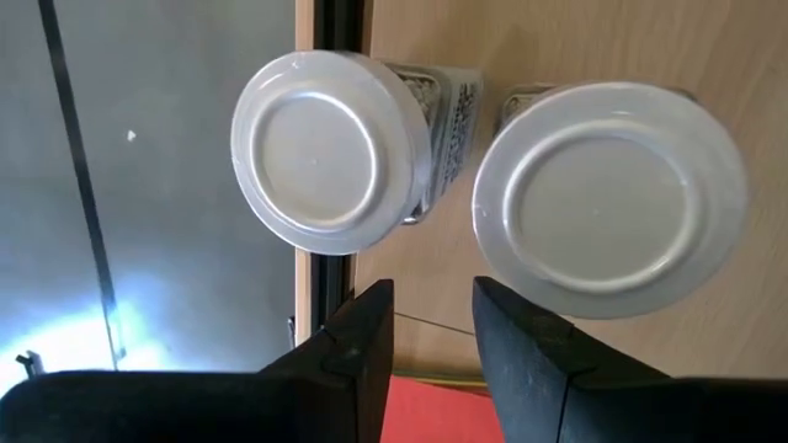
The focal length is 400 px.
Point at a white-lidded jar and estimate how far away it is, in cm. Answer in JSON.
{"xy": [611, 183], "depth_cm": 6.5}
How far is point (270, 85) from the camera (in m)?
0.079
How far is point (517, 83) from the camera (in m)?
0.162
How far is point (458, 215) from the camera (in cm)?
18.9
